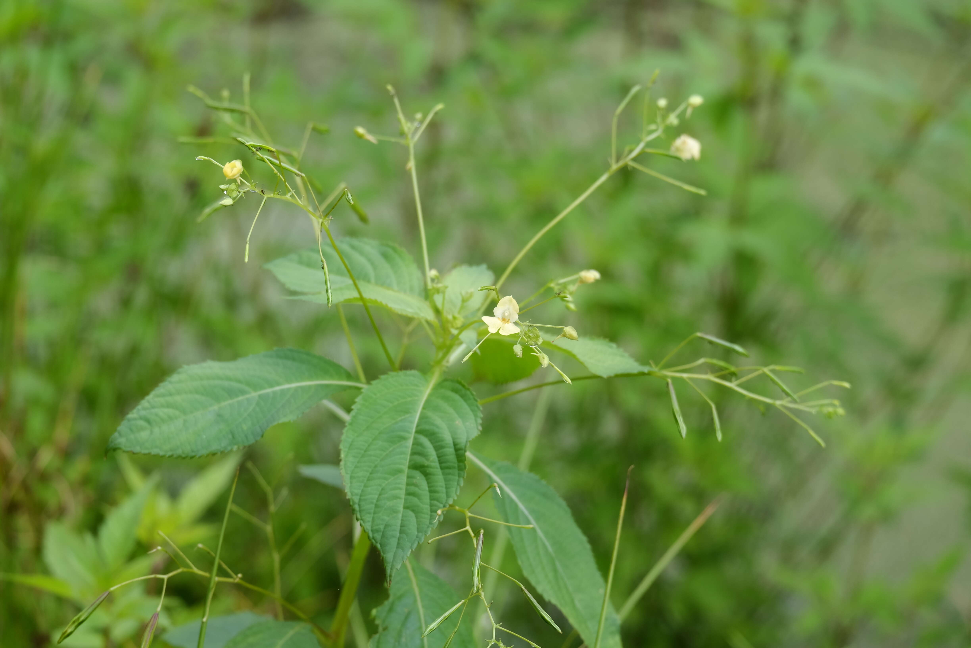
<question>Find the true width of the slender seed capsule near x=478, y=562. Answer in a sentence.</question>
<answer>I'd say 0.3 cm.</answer>
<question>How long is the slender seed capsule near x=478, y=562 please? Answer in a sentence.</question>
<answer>I'd say 1.9 cm.</answer>
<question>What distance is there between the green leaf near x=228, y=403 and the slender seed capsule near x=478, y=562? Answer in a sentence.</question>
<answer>I get 9.8 cm.</answer>
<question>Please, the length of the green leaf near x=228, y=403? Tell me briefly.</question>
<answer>Somewhere around 8.2 cm.</answer>
